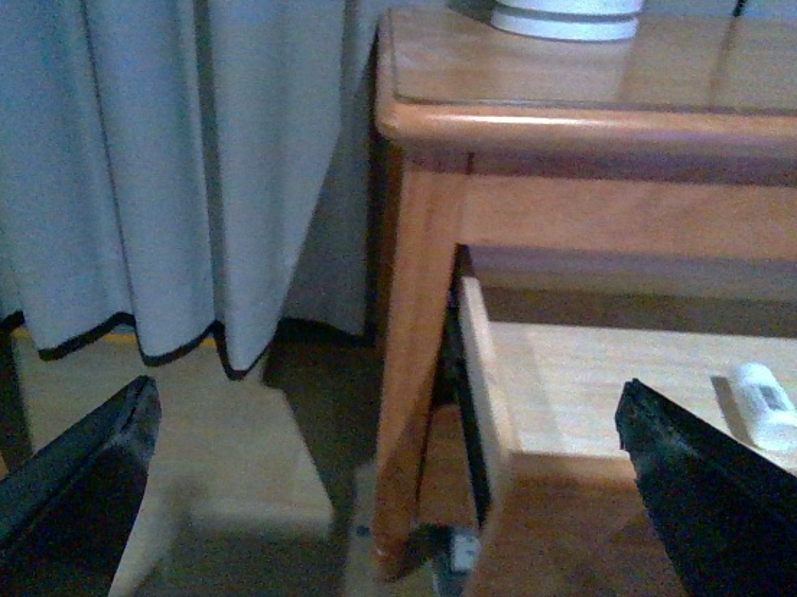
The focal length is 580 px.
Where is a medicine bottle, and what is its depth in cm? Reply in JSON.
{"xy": [767, 407], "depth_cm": 29.6}
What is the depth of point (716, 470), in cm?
7.8
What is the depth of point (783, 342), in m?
0.36
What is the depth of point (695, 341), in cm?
36.4
